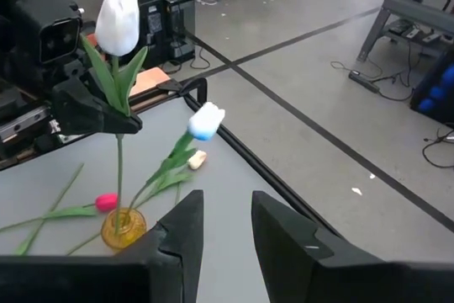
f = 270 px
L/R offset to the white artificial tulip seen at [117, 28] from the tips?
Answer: 7.3 cm to the left.
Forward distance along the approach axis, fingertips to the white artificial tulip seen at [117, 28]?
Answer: 11.8 cm.
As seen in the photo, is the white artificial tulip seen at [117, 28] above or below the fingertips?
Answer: Above.
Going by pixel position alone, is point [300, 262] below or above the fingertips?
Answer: Below.
